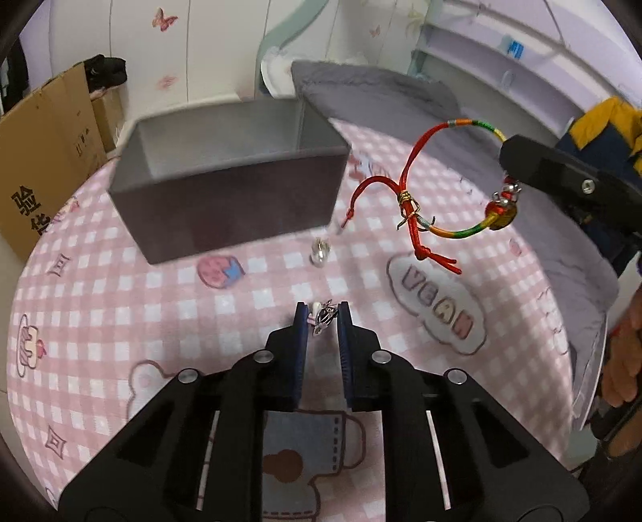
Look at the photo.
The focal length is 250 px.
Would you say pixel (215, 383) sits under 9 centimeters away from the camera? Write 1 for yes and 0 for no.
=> 1
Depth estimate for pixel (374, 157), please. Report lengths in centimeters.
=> Depth: 27 centimeters.
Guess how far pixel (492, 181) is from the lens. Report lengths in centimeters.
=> That's 73 centimeters.
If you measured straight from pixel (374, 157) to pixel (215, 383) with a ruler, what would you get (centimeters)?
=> 26 centimeters
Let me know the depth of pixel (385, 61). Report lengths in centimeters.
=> Roughly 132 centimeters.
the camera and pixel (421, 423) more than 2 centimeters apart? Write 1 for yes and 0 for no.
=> 1
